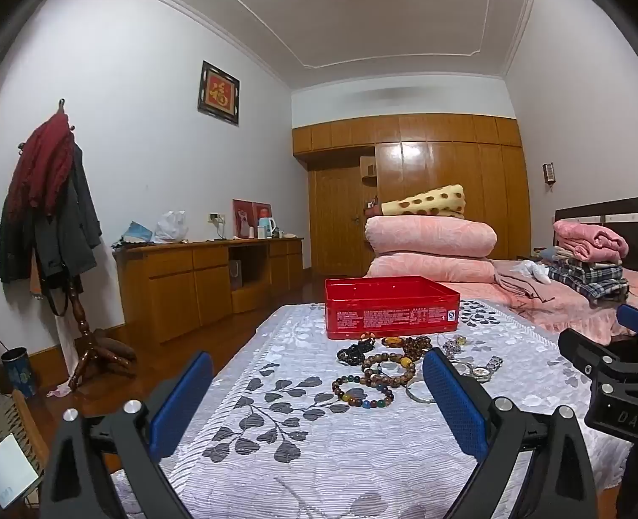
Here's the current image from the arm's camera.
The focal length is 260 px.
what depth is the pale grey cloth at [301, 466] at About 0.15 m from the camera.
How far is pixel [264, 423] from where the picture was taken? Approximately 0.20 m.
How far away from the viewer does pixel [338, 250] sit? The depth is 4.28 m.
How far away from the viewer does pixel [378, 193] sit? Estimated at 3.52 m.
